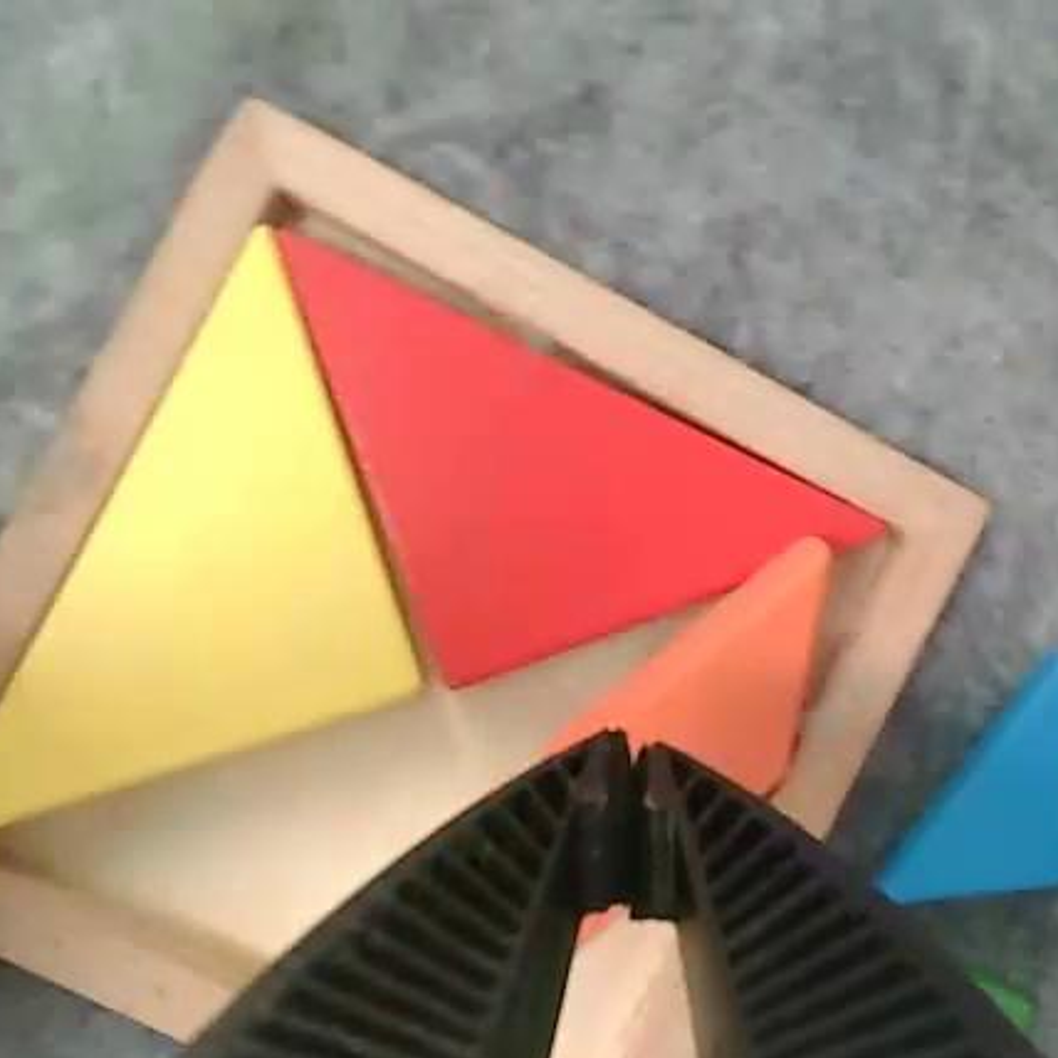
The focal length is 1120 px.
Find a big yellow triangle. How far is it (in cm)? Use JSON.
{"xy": [223, 619], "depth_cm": 16.2}
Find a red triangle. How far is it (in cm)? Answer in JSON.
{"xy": [557, 512], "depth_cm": 16.4}
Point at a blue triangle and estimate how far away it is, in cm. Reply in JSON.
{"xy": [1009, 826], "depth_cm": 17.3}
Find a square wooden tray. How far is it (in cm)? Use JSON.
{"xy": [129, 925], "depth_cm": 16.6}
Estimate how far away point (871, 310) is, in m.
0.180
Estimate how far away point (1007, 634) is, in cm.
18.1
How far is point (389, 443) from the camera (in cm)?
16.2
